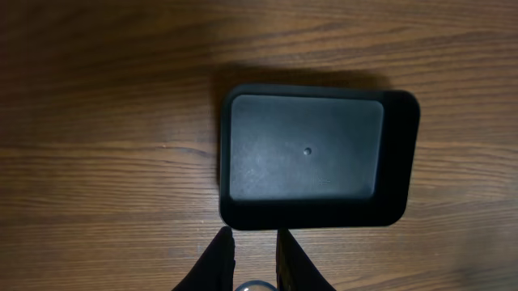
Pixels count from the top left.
1. To hold on to the black tray @ [401, 162] for as long as possible while panning, which way should the camera go, left or right?
right
2. Would the NumPy slice img[:, img.shape[1] // 2:] include the part of the black tray @ [401, 162]?
yes
